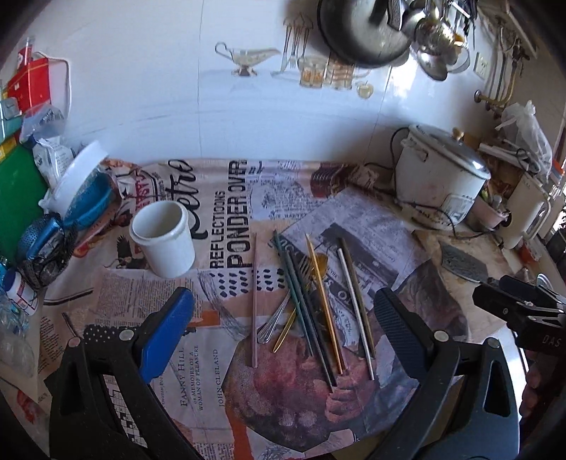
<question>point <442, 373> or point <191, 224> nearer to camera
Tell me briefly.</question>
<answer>Point <442, 373>.</answer>
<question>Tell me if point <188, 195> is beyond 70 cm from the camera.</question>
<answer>no</answer>
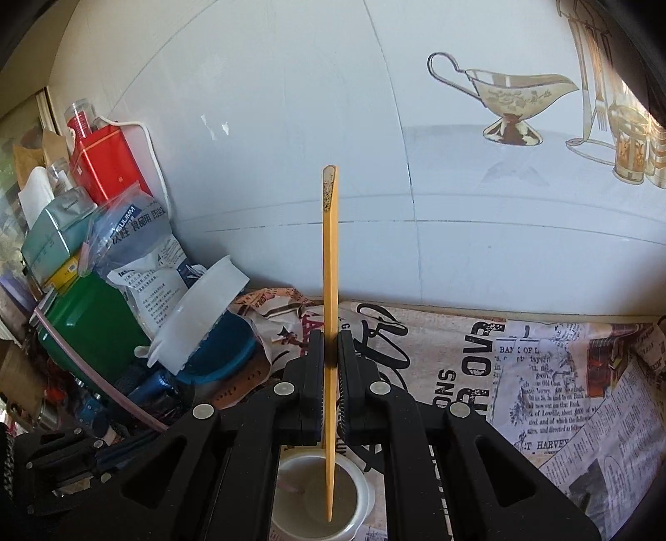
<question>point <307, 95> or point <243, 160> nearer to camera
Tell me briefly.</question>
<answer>Point <307, 95>.</answer>
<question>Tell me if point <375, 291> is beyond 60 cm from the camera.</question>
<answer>no</answer>
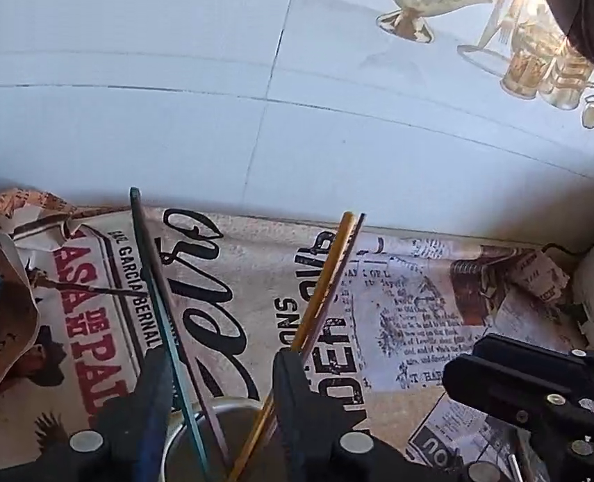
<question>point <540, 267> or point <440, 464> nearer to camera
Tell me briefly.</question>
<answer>Point <440, 464>.</answer>
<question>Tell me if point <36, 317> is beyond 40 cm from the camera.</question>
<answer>no</answer>
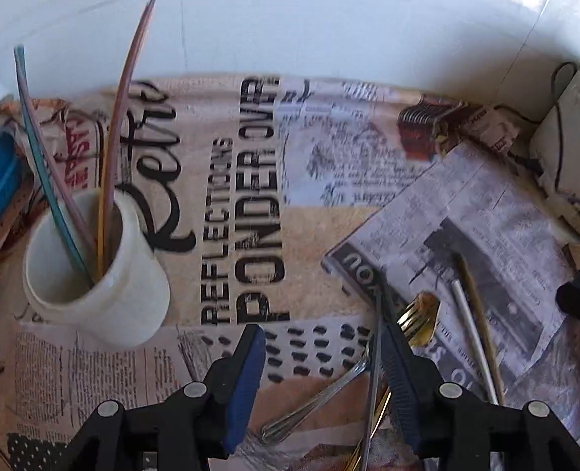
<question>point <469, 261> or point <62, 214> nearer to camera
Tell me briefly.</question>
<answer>Point <62, 214>.</answer>
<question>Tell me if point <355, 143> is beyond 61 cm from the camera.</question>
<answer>no</answer>
